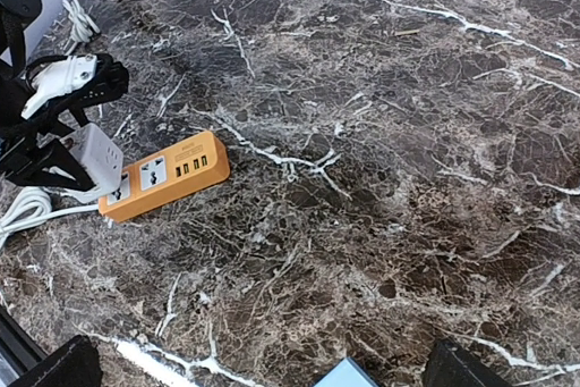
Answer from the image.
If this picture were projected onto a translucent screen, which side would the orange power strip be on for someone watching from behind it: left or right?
Right.
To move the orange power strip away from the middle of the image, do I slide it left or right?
Left.
